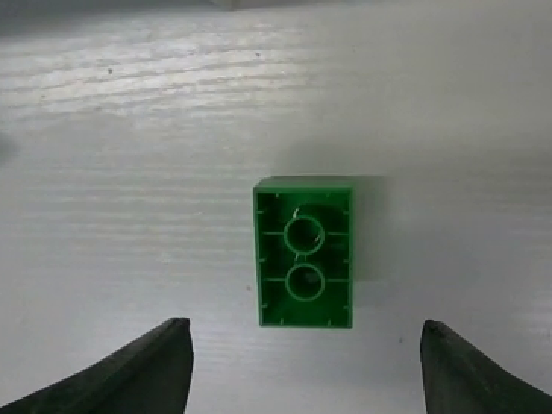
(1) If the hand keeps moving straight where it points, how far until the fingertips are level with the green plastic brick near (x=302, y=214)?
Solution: approximately 5.1 cm
